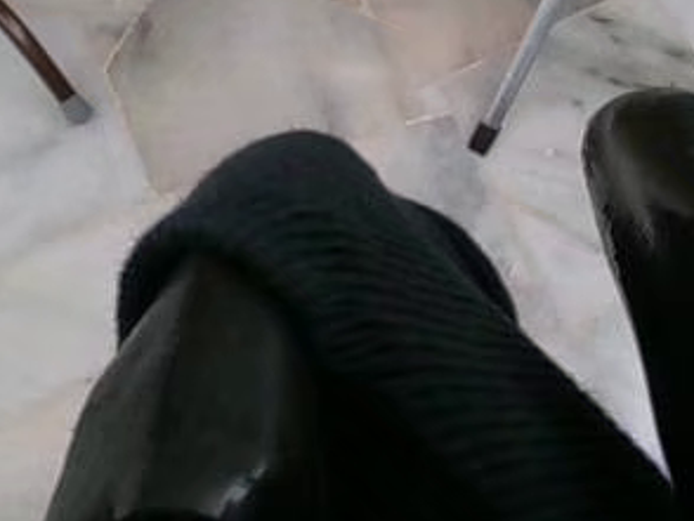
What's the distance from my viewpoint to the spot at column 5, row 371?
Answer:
around 86.2 centimeters
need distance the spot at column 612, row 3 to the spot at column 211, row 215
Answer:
around 111.6 centimeters
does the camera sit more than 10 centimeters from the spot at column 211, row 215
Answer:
nope
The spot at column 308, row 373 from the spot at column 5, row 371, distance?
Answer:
around 85.7 centimeters
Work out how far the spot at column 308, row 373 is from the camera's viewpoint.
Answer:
around 6.7 centimeters
